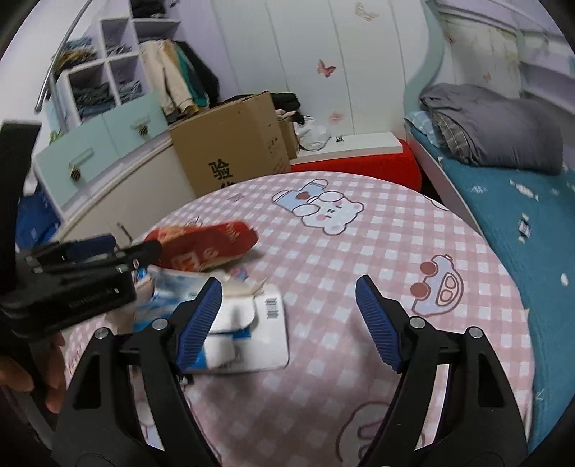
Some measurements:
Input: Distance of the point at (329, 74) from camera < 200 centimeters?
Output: Yes.
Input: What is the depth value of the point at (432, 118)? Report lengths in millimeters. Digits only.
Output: 964
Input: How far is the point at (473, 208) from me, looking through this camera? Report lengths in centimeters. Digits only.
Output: 55.4
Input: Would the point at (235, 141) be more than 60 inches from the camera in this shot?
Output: No.
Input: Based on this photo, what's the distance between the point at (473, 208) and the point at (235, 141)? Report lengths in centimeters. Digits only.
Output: 95.1
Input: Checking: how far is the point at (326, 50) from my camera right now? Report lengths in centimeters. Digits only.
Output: 107.5
